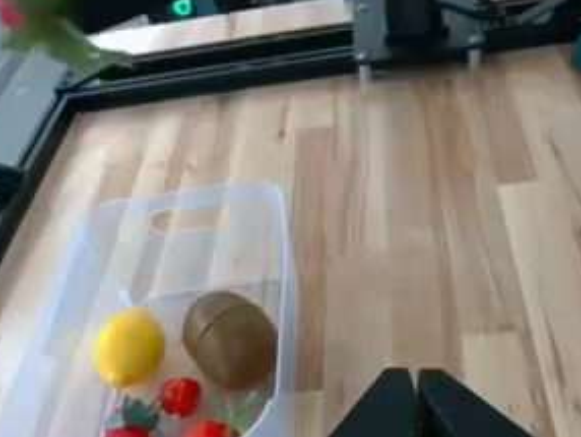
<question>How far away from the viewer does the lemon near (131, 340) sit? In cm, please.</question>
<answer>42.5 cm.</answer>
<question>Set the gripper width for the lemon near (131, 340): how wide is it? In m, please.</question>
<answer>0.043 m.</answer>
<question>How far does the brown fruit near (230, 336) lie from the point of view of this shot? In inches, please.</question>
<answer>15.6 in.</answer>
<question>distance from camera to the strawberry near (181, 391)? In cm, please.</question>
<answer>41.2 cm.</answer>
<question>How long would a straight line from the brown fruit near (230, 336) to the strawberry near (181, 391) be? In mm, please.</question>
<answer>51 mm.</answer>
